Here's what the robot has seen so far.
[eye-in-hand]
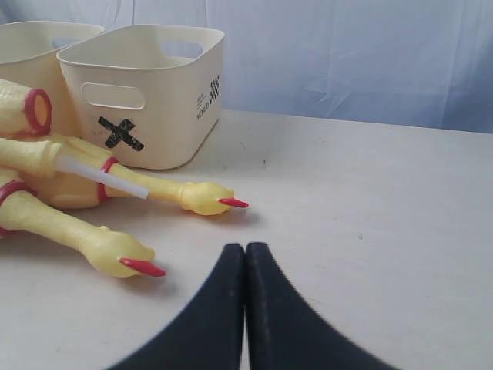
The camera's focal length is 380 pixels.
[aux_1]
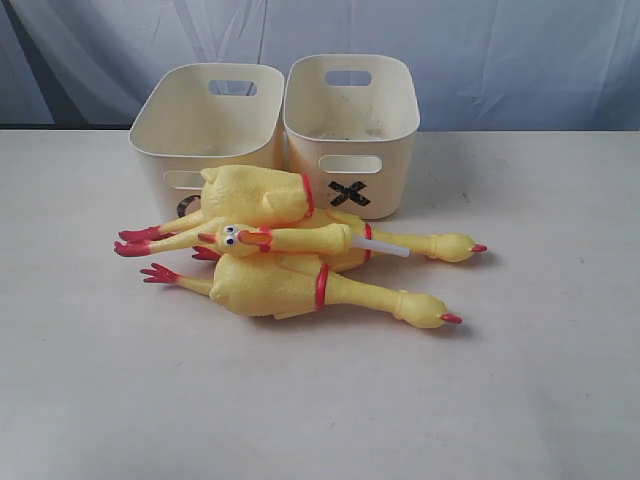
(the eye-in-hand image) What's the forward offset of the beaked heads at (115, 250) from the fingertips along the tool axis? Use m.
0.175 m.

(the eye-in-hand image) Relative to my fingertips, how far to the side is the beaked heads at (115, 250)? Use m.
0.106 m to the left.

